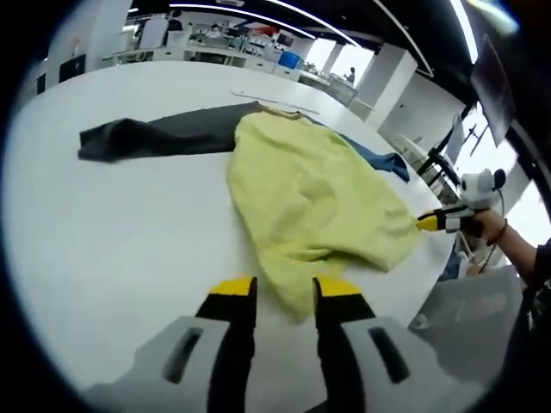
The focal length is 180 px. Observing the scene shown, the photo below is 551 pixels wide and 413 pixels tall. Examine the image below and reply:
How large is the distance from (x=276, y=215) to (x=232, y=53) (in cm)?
259.0

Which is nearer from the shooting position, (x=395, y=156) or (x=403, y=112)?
(x=395, y=156)

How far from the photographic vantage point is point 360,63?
3819mm

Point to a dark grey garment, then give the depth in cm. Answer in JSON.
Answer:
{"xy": [164, 135], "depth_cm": 18.2}

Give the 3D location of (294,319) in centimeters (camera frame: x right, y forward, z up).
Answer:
(0.9, 12.0, -9.1)

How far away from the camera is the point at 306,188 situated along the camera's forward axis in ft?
0.727

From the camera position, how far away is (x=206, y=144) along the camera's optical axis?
21.8cm

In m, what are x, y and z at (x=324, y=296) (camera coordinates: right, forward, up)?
(0.022, 0.086, -0.050)

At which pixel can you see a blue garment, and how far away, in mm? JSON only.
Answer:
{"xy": [387, 161], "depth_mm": 456}

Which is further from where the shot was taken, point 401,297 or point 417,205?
point 417,205

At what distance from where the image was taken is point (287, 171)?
242mm

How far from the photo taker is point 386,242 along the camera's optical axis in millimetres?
221

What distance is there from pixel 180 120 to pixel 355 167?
325mm

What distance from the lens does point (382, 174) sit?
1.333 ft

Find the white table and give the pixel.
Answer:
[120,249]

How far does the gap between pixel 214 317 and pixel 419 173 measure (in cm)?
110.4

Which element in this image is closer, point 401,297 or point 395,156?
point 401,297

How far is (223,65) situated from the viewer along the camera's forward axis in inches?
28.93

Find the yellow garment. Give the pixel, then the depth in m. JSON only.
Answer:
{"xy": [314, 193], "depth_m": 0.225}

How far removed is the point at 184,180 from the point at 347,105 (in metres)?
2.835

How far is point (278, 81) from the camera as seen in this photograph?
773mm
